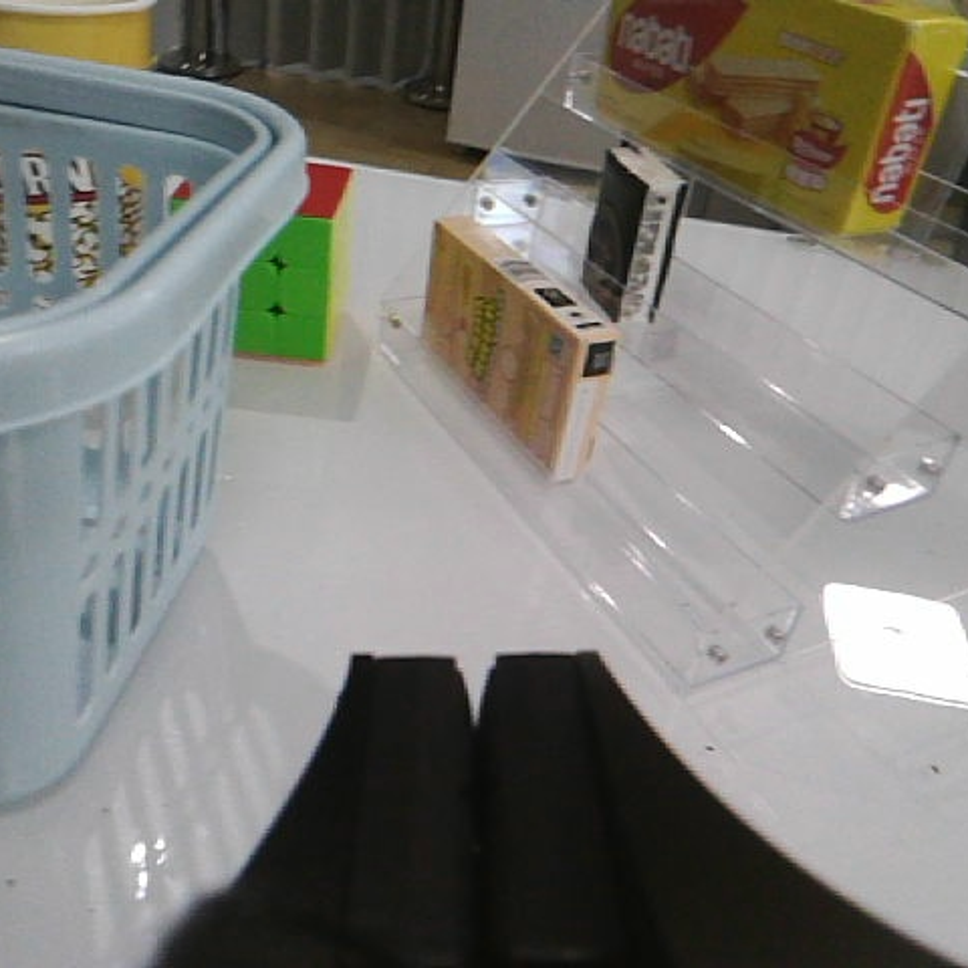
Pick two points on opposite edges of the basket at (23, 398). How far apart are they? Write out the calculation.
Actual size ~ 25.3 cm
Edge pixels: (62, 63), (62, 777)
Size in pixels = 777 - 63 = 714 px
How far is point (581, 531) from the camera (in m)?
0.481
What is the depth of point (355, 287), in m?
0.680
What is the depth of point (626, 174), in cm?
47.9
